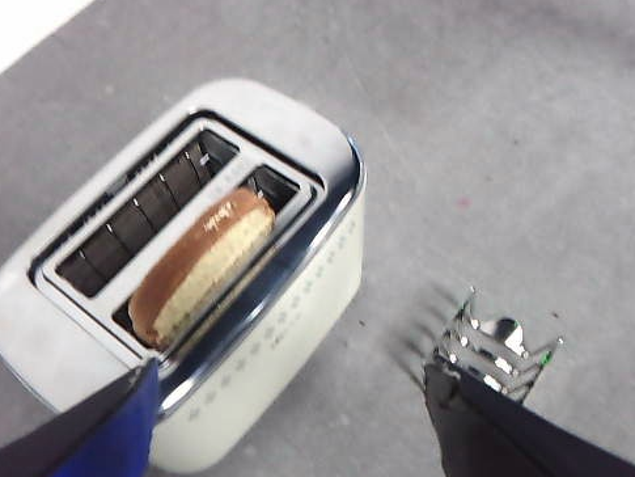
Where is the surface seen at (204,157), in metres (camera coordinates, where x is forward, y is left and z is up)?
(0.436, 0.083, 0.059)

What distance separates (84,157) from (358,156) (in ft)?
1.189

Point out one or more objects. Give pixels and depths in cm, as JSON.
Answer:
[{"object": "rack", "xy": [495, 350], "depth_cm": 50.7}, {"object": "table", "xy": [546, 139], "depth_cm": 61.3}, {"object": "toaster", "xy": [257, 374], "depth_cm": 40.1}]

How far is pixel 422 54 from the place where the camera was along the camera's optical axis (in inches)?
26.81

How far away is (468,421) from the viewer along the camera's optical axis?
0.107 metres

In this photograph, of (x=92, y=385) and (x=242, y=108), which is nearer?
(x=92, y=385)

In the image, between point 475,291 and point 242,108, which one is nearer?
point 242,108

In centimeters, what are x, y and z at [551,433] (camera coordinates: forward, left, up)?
(9.5, -3.7, -3.1)

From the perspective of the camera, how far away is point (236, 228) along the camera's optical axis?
33.6cm

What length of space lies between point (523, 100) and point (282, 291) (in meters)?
0.408

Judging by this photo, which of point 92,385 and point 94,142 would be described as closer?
point 92,385

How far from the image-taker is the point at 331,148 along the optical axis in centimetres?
39.7

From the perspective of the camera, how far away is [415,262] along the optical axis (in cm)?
55.5

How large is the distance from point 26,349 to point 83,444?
28.7 cm

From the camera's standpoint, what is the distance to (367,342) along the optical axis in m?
0.520

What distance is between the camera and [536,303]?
52.9 centimetres

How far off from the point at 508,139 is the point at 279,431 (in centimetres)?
36.7

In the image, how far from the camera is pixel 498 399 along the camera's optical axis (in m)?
0.108
